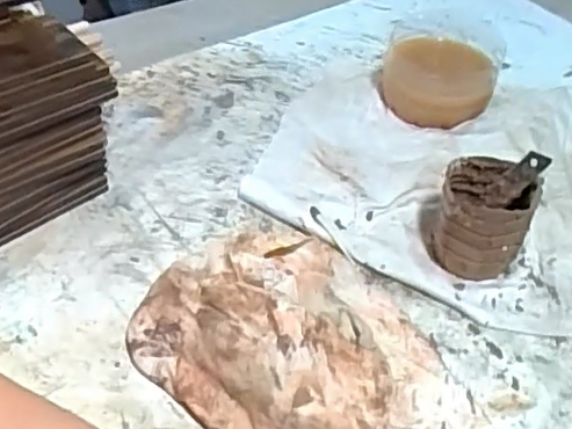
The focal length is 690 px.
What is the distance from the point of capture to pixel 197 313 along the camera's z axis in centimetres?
43.5

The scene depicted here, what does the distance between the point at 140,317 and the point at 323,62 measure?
1.245 feet

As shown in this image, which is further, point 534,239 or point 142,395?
point 534,239

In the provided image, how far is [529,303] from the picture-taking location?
1.639 feet

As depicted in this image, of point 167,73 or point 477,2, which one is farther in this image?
point 477,2

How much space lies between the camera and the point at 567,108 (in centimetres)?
63.7

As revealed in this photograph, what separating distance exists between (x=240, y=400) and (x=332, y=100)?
359 millimetres

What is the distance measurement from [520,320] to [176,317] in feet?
0.795

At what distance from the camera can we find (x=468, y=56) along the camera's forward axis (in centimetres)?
64.4

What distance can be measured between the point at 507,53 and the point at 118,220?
450 mm

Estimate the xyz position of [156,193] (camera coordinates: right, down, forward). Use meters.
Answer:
(-0.109, -0.018, 0.572)

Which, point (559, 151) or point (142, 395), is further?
point (559, 151)

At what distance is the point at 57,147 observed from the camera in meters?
0.513

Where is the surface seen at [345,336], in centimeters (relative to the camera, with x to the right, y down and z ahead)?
(3.8, 7.9, 44.1)

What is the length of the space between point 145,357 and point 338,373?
12.4 centimetres

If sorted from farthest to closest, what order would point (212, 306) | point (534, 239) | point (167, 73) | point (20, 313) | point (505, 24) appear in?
point (505, 24) → point (167, 73) → point (534, 239) → point (20, 313) → point (212, 306)

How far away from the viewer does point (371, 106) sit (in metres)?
0.662

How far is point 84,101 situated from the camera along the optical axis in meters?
0.500

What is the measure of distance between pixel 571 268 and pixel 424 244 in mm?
111

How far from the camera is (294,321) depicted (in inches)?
16.79

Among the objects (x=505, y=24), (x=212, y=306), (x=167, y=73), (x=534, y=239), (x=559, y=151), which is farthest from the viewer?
(x=505, y=24)

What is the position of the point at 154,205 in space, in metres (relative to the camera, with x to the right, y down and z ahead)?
(-0.108, -0.007, 0.562)

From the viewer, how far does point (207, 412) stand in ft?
1.361
